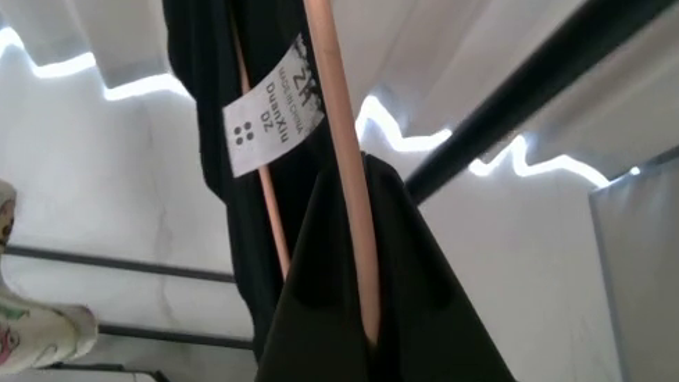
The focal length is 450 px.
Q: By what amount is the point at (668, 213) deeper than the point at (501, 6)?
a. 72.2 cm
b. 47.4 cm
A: b
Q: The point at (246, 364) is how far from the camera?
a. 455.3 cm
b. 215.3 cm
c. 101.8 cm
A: c
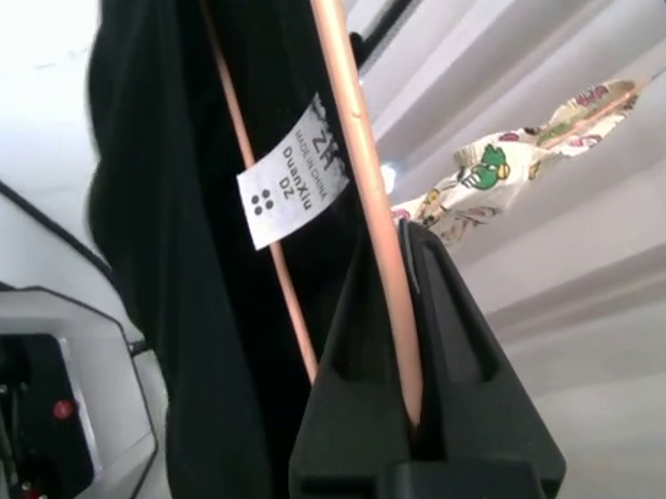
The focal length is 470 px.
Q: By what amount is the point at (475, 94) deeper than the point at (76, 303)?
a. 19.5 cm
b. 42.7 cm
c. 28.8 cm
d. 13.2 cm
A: c
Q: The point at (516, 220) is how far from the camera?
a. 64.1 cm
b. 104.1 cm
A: b
